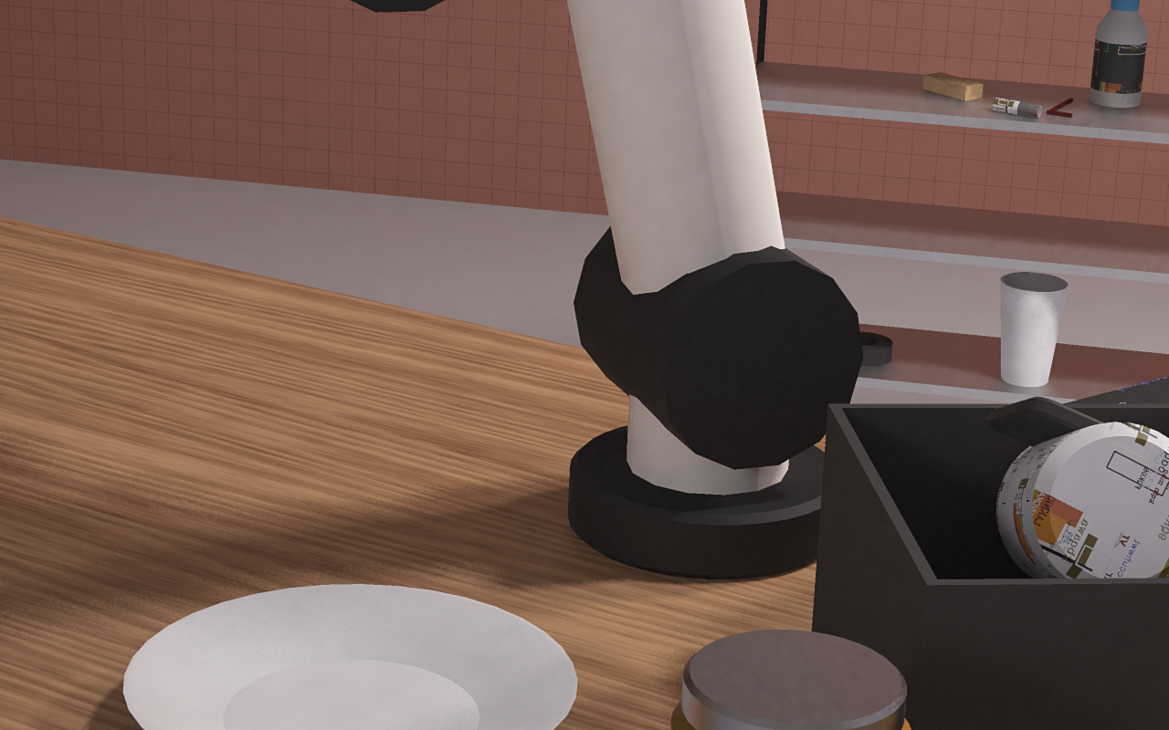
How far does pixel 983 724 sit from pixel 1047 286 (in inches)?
71.49

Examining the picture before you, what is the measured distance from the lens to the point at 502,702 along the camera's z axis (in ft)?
3.643

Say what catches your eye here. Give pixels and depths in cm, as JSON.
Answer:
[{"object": "jar", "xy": [1090, 505], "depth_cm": 104.9}]

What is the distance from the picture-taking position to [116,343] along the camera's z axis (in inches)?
61.66

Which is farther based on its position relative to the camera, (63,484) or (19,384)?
(19,384)

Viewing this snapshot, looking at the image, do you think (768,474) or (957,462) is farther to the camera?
(768,474)

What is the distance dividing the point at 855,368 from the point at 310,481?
0.306 metres

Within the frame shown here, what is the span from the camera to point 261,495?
134.4 centimetres

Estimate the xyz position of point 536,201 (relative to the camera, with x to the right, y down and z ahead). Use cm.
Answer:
(-8.4, -28.7, 446.4)

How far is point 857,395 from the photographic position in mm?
3613

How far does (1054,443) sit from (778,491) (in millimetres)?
229

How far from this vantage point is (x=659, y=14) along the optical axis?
46.47 inches

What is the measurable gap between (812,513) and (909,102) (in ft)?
4.872

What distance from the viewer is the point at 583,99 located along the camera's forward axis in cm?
438.8

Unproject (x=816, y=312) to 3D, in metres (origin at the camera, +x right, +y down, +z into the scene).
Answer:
(0.113, -0.026, 1.240)

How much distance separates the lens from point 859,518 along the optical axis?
3.578 feet

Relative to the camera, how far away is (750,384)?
48.80 inches

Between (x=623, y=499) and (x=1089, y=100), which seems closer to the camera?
(x=623, y=499)
